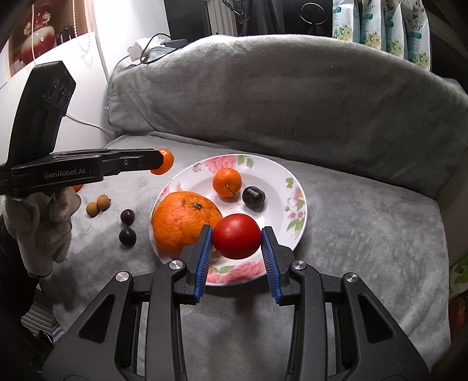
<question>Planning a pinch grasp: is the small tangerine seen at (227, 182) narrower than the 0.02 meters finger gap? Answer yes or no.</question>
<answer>no</answer>
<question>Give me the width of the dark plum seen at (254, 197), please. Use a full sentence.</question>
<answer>The dark plum seen at (254, 197) is approximately 0.029 meters in width.</answer>
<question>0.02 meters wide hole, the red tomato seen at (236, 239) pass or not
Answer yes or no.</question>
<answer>no</answer>
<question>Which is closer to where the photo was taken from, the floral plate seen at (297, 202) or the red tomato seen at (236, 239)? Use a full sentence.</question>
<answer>Of the floral plate seen at (297, 202) and the red tomato seen at (236, 239), the shallower in depth is the red tomato.</answer>
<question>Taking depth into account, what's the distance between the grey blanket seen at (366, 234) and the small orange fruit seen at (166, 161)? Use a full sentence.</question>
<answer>The distance from the grey blanket seen at (366, 234) to the small orange fruit seen at (166, 161) is 0.234 meters.</answer>
